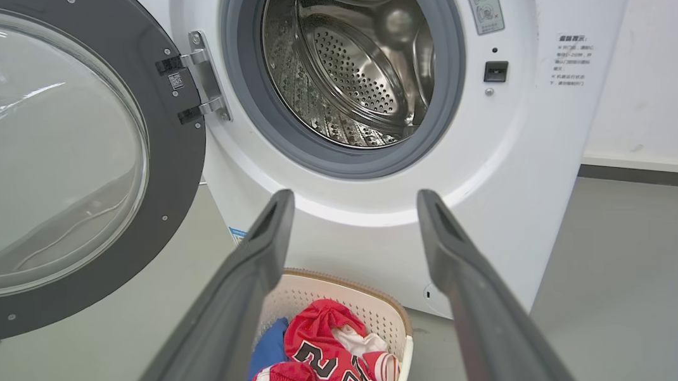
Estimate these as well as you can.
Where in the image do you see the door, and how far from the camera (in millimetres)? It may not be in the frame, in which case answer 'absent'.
<162, 115>, 449 mm
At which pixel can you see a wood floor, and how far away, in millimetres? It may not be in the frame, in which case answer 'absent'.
absent
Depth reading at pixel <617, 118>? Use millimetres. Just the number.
775
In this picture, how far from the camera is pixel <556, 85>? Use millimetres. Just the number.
295
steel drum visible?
Yes.
